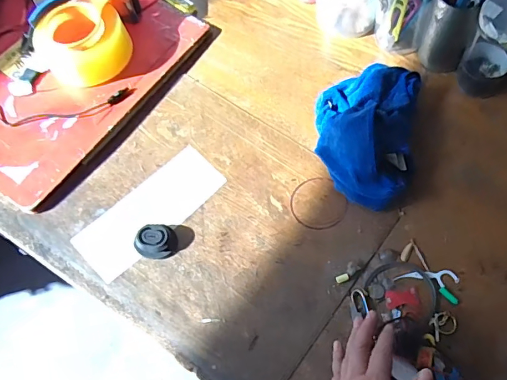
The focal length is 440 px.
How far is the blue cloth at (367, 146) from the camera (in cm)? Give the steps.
Edges: (374, 63), (374, 210)
True size ≈ 19.2 cm
Apparent size = 210 - 63 = 147 px
Distance from the camera = focal length × true size / apparent size = 440 × 19.2 / 147 = 57.5 cm
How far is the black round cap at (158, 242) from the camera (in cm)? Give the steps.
Edges: (133, 242), (178, 242)
True size ≈ 5.5 cm
Apparent size = 178 - 133 = 45 px
Distance from the camera = focal length × true size / apparent size = 440 × 5.5 / 45 = 53.8 cm
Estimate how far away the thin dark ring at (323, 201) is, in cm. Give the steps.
Edges: (288, 202), (348, 202)
True size ≈ 7.7 cm
Apparent size = 348 - 288 = 60 px
Distance from the camera = focal length × true size / apparent size = 440 × 7.7 / 60 = 56.5 cm
